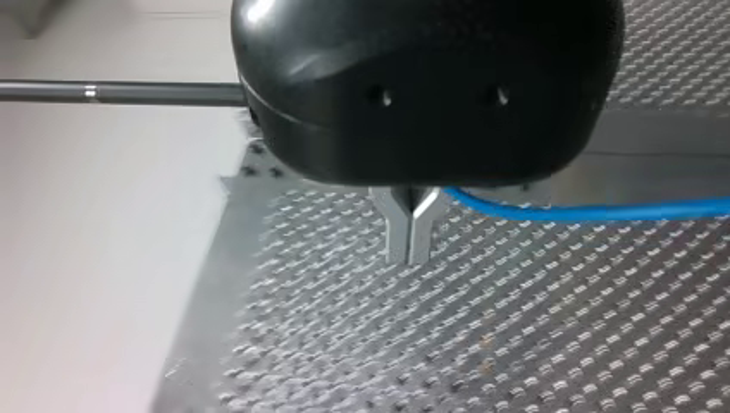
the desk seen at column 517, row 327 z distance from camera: 404 millimeters
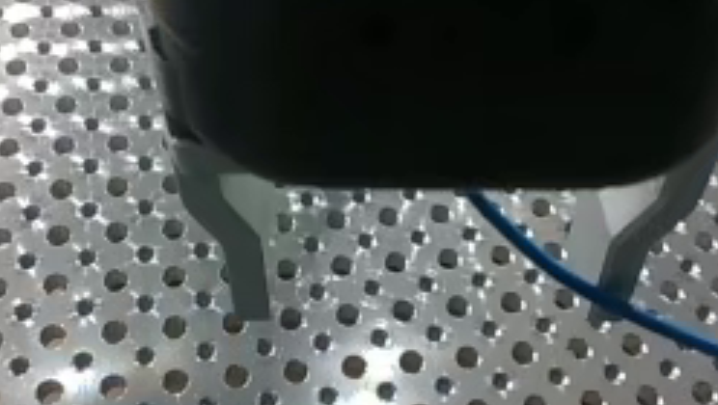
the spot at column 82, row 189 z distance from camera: 329 millimeters
